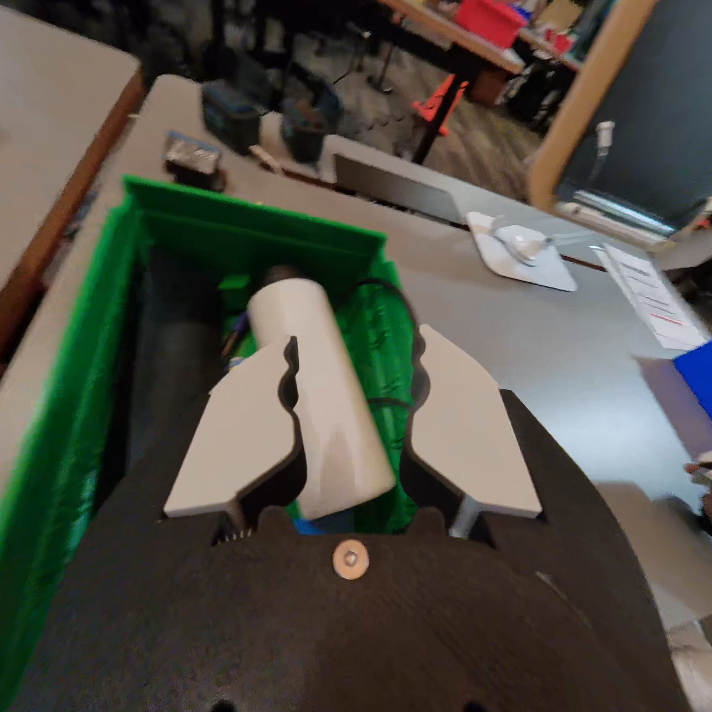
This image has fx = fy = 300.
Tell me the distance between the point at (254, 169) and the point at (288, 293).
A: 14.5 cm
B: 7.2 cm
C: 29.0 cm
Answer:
C: 29.0 cm
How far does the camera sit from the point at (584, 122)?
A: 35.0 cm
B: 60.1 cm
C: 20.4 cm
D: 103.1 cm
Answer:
A: 35.0 cm
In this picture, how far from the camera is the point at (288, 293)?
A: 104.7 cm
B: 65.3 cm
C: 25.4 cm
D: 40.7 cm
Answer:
C: 25.4 cm
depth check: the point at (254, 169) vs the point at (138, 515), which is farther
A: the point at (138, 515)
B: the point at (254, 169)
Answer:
B: the point at (254, 169)
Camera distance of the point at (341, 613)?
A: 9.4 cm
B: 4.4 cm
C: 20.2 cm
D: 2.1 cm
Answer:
B: 4.4 cm
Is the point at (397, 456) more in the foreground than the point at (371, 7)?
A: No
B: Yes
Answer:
B: Yes
